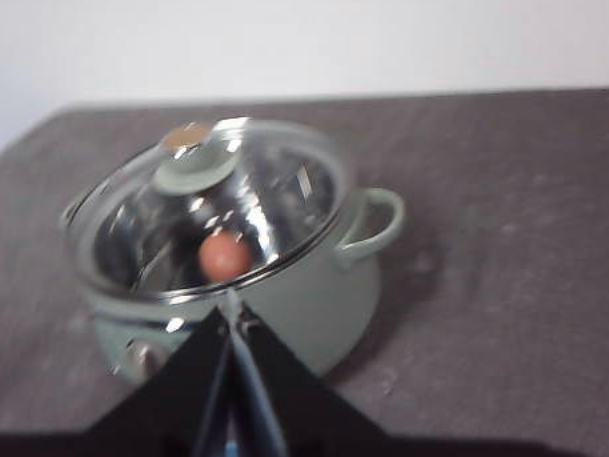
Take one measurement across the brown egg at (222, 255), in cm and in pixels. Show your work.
Physical span ≈ 4.1 cm
Edges: (200, 262), (246, 249)
Apparent span = √((246 - 200)² + (262 - 249)²) = 48 px
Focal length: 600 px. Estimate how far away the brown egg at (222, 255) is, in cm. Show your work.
Depth = focal length · physical span / apparent span = 600 · 4.1 / 48 = 51.2 cm
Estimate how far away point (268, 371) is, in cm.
9.7
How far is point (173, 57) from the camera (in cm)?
98.5
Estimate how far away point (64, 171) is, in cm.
92.1
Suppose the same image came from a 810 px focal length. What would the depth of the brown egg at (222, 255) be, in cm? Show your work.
Depth = focal length · physical span / apparent span = 810 · 4.1 / 48 = 69.2 cm
